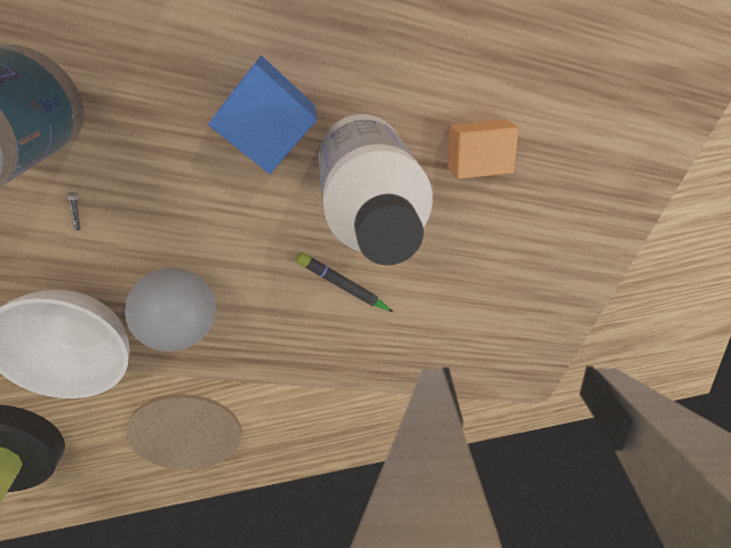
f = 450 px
Q: how far is it the point at x=201, y=14 to the cube @ x=264, y=115
A) 220 millimetres
B) 394 millimetres
C) 122 millimetres
D) 68 millimetres
A: D) 68 millimetres
Q: Estimate how far the pen @ x=339, y=281 lies from the ball @ x=170, y=309 in the physical scene.
A) 179 millimetres
B) 117 millimetres
A: B) 117 millimetres
Q: closer to camera: the pen @ x=339, y=281 or the cube @ x=264, y=115?
A) the cube
B) the pen
A: A) the cube
Q: From the camera, how far is the bolt @ x=74, y=209?
A) 611 millimetres
B) 1317 millimetres
C) 284 millimetres
A: C) 284 millimetres
